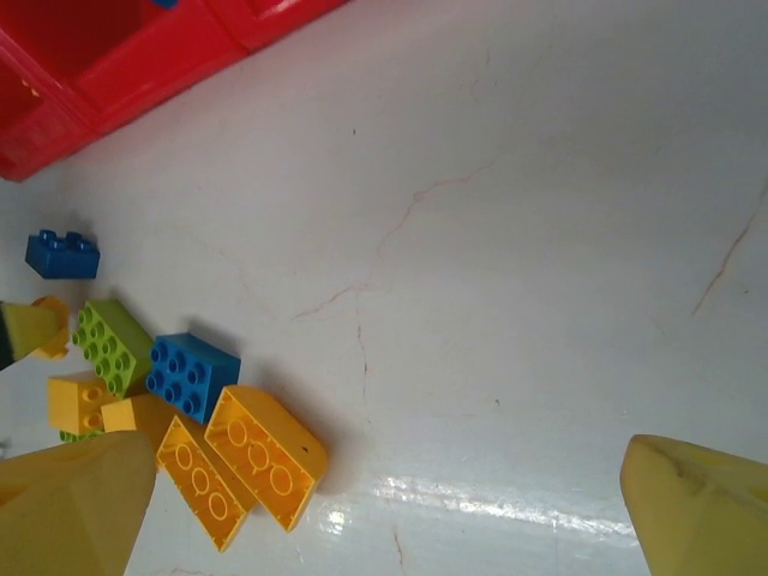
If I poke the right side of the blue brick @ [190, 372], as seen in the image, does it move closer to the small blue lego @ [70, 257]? yes
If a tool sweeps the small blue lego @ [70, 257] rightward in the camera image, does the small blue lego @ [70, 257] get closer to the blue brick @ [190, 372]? yes
